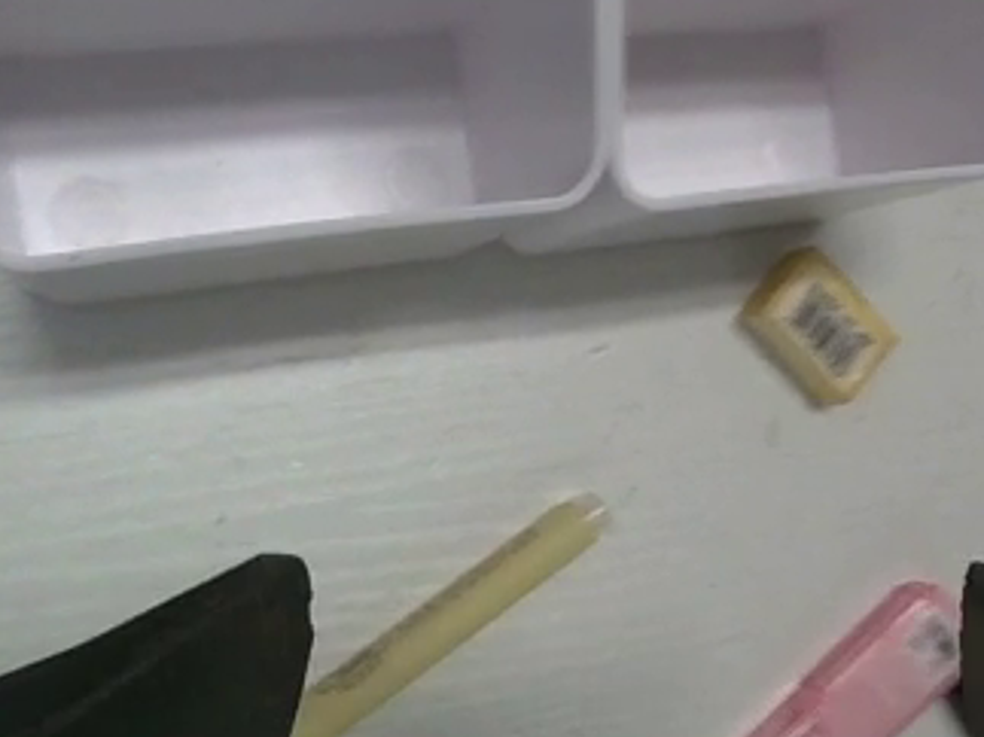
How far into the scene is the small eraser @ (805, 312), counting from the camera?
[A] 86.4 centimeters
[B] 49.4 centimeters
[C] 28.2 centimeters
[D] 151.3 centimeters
[C]
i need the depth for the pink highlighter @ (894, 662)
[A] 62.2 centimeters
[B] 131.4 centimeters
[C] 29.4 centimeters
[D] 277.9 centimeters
[C]
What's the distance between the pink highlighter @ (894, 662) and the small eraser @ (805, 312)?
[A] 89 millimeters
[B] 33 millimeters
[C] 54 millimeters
[A]
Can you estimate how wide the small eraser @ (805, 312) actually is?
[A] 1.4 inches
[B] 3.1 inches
[A]
